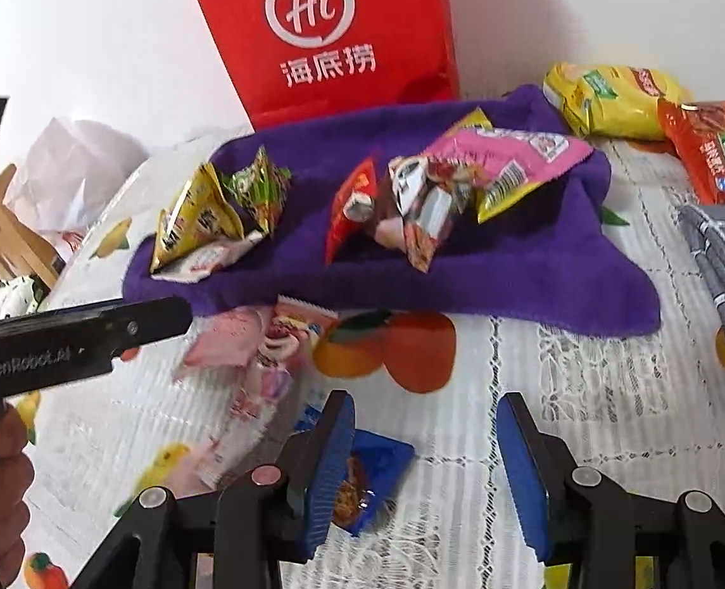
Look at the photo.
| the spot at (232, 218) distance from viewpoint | 11.7 inches |
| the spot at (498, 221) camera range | 9.8 inches |
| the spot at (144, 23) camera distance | 15.8 inches |
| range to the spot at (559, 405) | 6.8 inches |
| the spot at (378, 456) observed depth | 7.0 inches |
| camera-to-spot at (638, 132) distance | 11.1 inches |
